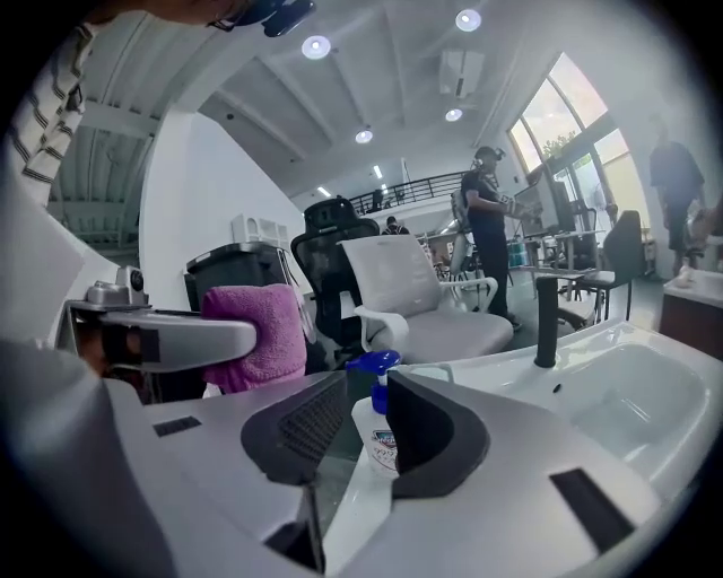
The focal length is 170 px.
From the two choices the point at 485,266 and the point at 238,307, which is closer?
the point at 238,307

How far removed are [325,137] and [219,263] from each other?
583.3 centimetres

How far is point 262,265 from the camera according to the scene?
0.890 metres

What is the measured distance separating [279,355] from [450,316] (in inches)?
30.76

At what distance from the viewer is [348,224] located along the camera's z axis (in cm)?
86.2

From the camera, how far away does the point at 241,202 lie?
2124 mm

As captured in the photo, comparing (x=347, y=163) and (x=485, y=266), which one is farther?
(x=347, y=163)

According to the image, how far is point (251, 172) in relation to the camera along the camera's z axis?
232.8cm

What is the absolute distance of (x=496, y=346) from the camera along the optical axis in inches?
17.92

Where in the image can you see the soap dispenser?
(375,420)

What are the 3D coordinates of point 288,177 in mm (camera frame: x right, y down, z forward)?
(-2564, -3844, 5081)

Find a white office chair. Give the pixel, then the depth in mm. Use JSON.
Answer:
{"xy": [423, 299], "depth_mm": 845}

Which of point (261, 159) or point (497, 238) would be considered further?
point (261, 159)

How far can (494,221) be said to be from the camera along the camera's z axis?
1.105 m

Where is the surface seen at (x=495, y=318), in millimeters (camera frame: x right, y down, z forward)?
(528, 123, 574)

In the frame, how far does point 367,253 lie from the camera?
790 mm

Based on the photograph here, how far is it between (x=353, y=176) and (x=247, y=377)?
21.202 ft

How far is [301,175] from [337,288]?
6002 mm

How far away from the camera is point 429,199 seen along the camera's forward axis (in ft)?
15.768
